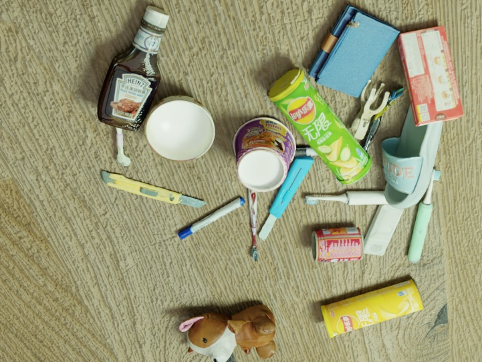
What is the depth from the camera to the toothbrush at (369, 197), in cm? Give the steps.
Opposite edges: (305, 196), (419, 200)
Real span across the view: about 21.8 cm
Span in pixels = sqrt((419 - 305)^2 + (200 - 196)^2) = 114 px
Focal length: about 610 px
Distance = focal length * real span / span in pixels = 610 * 21.8 / 114 = 116.6 cm
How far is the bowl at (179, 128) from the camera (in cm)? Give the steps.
Opposite edges: (144, 128), (215, 128)
Real span across the view: about 11.7 cm
Span in pixels = 215 - 144 = 71 px
Distance = focal length * real span / span in pixels = 610 * 11.7 / 71 = 100.5 cm
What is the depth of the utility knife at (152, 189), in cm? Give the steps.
Opposite edges: (100, 175), (201, 206)
Real span across the view: about 19.3 cm
Span in pixels = sqrt((201 - 100)^2 + (206 - 175)^2) = 106 px
Distance = focal length * real span / span in pixels = 610 * 19.3 / 106 = 111.1 cm
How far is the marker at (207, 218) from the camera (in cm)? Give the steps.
Opposite edges: (178, 236), (244, 199)
Real span across the view: about 14.4 cm
Span in pixels = sqrt((244 - 178)^2 + (236 - 199)^2) = 76 px
Distance = focal length * real span / span in pixels = 610 * 14.4 / 76 = 115.6 cm
